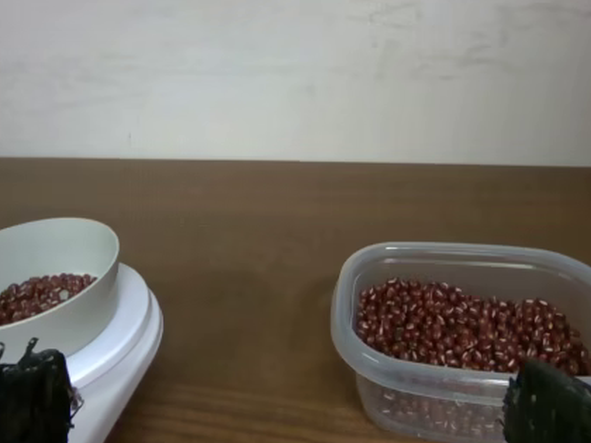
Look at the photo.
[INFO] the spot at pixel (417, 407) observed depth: 24.6 centimetres
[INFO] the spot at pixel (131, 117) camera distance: 64.0 centimetres
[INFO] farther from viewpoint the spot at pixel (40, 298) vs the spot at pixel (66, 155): the spot at pixel (66, 155)
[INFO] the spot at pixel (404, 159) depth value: 61.2 centimetres
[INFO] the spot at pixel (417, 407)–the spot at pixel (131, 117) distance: 55.1 centimetres
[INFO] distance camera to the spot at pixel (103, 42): 59.2 centimetres
